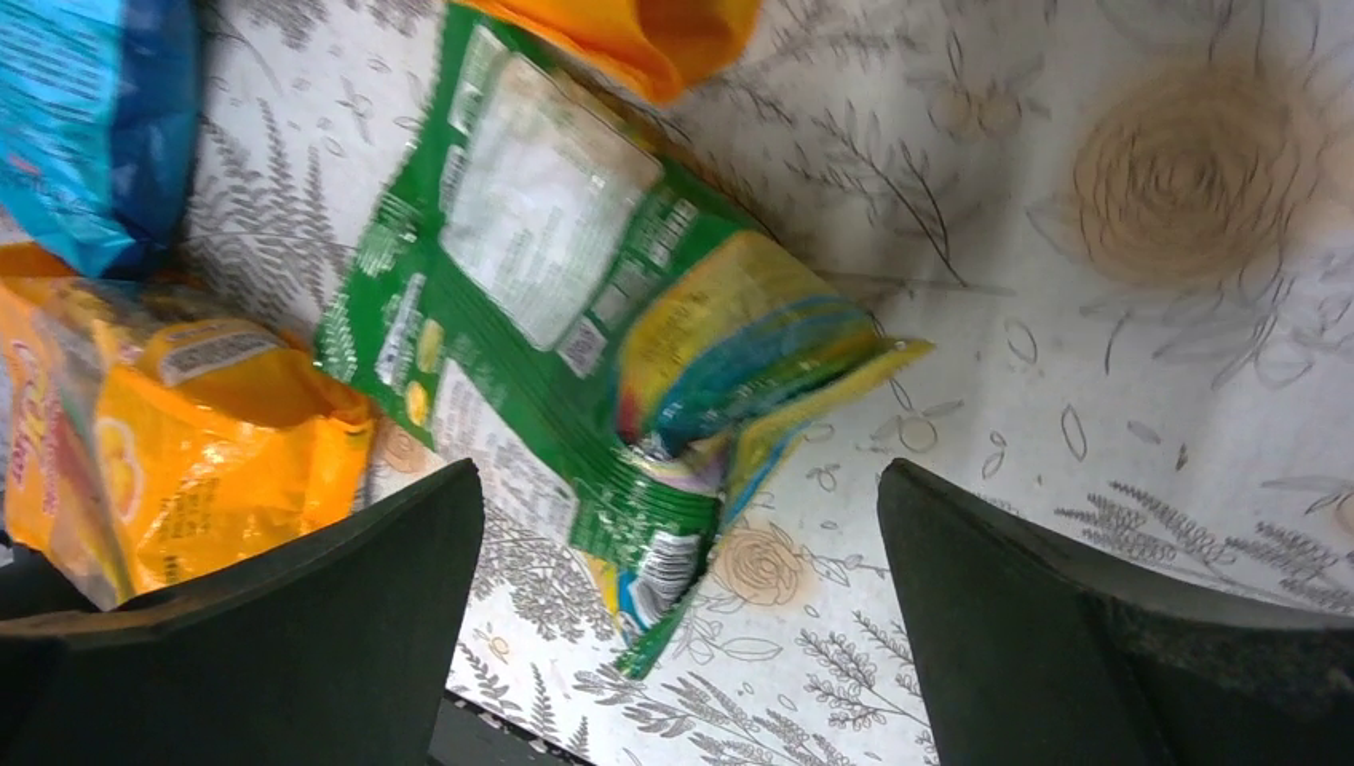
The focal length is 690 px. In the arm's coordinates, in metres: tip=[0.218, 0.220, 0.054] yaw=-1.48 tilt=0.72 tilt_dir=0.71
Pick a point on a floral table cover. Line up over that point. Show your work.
Floral table cover: pixel (1008, 158)
Going straight down, the gripper lands at: (704, 455)
Gap right in the picture ≈ 0.054 m
Gap up in the picture ≈ 0.065 m
Picture right, in the arm's axes = (cos(yaw), sin(yaw)) = (cos(-1.48), sin(-1.48)) = (0.091, -0.996)
Picture up, in the arm's axes = (-sin(yaw), cos(yaw)) = (0.996, 0.091)
Move = gap right × picture right + gap up × picture up = 0.054 × (0.091, -0.996) + 0.065 × (0.996, 0.091) = (0.070, -0.048) m
Target = tip + move = (0.218, 0.220) + (0.070, -0.048) = (0.288, 0.172) m
Length of the move = √(0.070² + (-0.048)²) = 0.085 m
Lined up to begin with (within 0.02 m)? 0.085 ≥ 0.02, so no
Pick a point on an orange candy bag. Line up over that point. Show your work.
Orange candy bag: pixel (190, 442)
Going straight down, the gripper lands at: (704, 455)
Gap right in the picture ≈ -0.174 m
Gap up in the picture ≈ -0.019 m
Picture right, in the arm's axes = (cos(yaw), sin(yaw)) = (cos(-1.48), sin(-1.48)) = (0.091, -0.996)
Picture up, in the arm's axes = (-sin(yaw), cos(yaw)) = (0.996, 0.091)
Move = gap right × picture right + gap up × picture up = -0.174 × (0.091, -0.996) + (-0.019) × (0.996, 0.091) = (-0.035, 0.172) m
Target = tip + move = (0.218, 0.220) + (-0.035, 0.172) = (0.183, 0.392) m
Length of the move = √((-0.035)² + 0.172²) = 0.176 m
Lined up to begin with (within 0.02 m)? 0.176 ≥ 0.02, so no
